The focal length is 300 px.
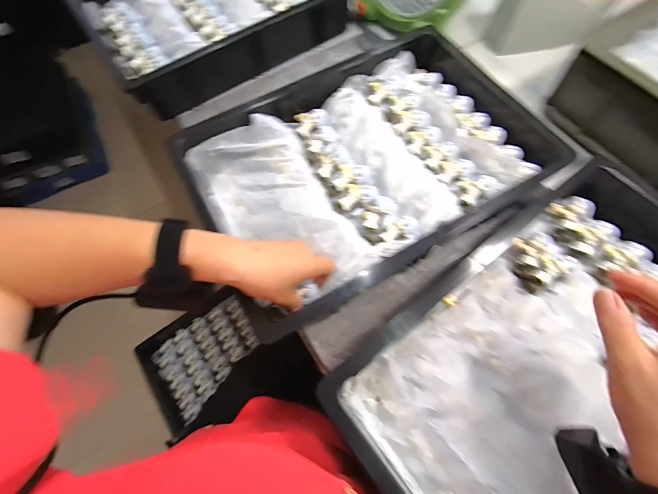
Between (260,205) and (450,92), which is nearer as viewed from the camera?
(260,205)

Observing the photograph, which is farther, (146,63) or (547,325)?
(146,63)

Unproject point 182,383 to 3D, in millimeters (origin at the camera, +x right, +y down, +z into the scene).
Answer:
(-478, 445, 996)

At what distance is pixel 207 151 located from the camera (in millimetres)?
422

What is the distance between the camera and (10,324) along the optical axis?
0.20 meters

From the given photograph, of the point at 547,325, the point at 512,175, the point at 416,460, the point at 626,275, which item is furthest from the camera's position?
the point at 512,175

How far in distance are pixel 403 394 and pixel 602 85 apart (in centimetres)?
50.5

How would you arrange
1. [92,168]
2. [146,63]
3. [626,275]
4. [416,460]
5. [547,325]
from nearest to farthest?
[626,275]
[416,460]
[547,325]
[146,63]
[92,168]

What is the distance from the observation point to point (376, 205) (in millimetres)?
395

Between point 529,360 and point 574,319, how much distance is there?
0.250ft

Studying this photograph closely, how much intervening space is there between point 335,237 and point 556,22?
1.728ft

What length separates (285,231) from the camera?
0.41m

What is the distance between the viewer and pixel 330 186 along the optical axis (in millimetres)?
431

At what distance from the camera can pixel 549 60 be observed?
532mm

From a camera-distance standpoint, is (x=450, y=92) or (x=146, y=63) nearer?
(x=450, y=92)

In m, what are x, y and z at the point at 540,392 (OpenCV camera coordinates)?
(0.238, 0.164, 0.342)

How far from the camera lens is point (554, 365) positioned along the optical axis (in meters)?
0.35

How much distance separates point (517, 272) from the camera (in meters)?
0.39

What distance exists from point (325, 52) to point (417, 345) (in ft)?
1.81

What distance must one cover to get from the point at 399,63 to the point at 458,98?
0.11 meters

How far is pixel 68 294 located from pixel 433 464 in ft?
1.20

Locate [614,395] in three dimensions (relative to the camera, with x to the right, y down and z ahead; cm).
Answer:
(22.1, 11.5, 23.5)

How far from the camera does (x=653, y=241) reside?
384 mm
